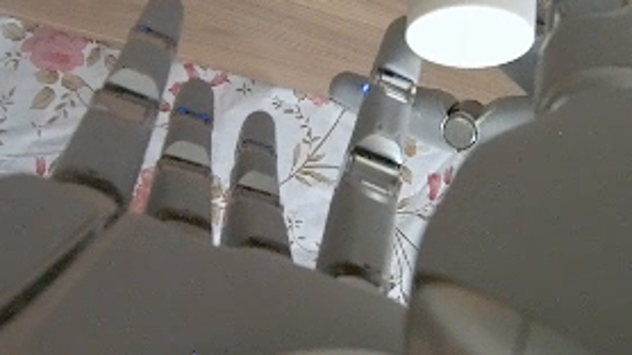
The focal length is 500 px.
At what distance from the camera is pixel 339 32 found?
44.3 cm

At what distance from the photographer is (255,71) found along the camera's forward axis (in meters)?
0.54

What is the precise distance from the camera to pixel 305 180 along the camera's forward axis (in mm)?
571

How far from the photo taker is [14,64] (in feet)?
1.69

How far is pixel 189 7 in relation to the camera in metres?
0.44

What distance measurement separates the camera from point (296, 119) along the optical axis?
0.58 metres

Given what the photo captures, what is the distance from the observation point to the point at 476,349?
0.05 meters

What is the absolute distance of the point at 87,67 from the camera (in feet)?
1.76

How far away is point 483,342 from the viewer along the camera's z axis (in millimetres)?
49
